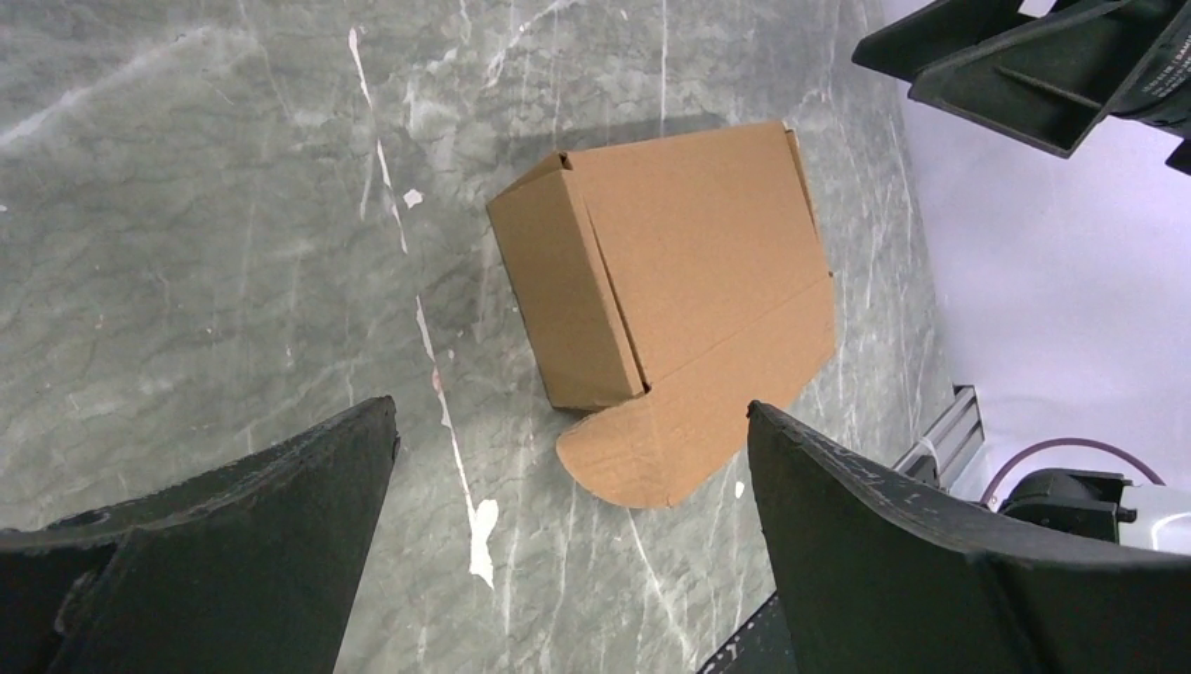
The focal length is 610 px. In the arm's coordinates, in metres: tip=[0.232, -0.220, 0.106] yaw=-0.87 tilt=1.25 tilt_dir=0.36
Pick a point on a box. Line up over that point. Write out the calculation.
Box: pixel (659, 242)
Going straight down, the gripper lands at: (391, 428)
Error right in the image ≈ 0.079 m
Error up in the image ≈ 0.076 m
Image right, in the arm's axes = (cos(yaw), sin(yaw)) = (cos(-0.87), sin(-0.87)) = (0.645, -0.764)
Image up, in the arm's axes = (-sin(yaw), cos(yaw)) = (0.764, 0.645)
Move = error right × image right + error up × image up = 0.079 × (0.645, -0.764) + 0.076 × (0.764, 0.645) = (0.109, -0.011) m
Goal = tip + move = (0.232, -0.220) + (0.109, -0.011) = (0.341, -0.231) m
Length of the move = √(0.109² + (-0.011)²) = 0.110 m
Lined up before moving (within 0.02 m)? 0.110 ≥ 0.02, so no
